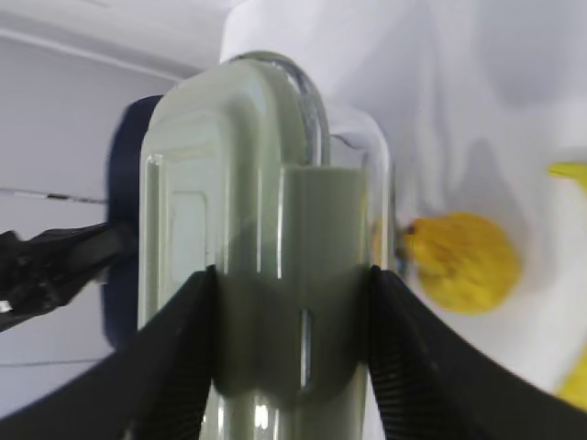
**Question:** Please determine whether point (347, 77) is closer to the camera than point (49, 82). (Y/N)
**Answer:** Y

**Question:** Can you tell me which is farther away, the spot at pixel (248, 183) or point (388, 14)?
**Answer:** Point (388, 14)

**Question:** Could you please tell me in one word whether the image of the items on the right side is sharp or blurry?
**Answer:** Blurry

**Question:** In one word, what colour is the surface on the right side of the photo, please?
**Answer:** White

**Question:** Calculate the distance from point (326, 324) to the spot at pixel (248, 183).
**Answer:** 3.8 centimeters

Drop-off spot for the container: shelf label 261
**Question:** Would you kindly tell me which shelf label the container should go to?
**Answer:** Shelf label 261

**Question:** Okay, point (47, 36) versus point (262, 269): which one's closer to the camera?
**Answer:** Point (262, 269)

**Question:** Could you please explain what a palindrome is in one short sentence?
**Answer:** A palindrome is a word or phrase that reads the same forwards and backwards.

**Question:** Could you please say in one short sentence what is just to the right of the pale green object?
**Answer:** A rounded yellow object is just to the right of it.

